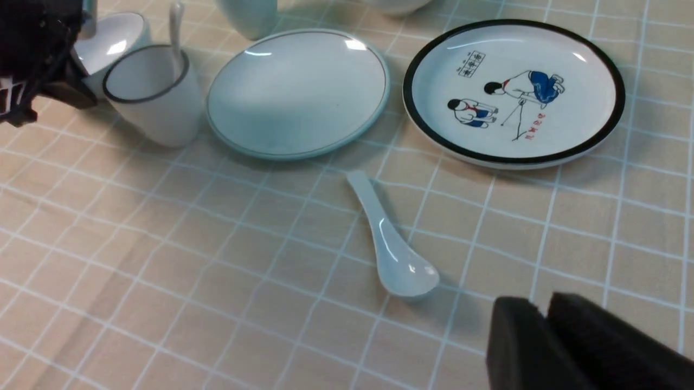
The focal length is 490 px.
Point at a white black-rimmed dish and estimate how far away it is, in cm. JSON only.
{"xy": [514, 87], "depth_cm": 47.6}
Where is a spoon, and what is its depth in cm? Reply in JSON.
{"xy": [408, 274], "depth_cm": 37.4}
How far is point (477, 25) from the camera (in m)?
0.51
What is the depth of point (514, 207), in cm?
40.3
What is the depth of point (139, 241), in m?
0.42
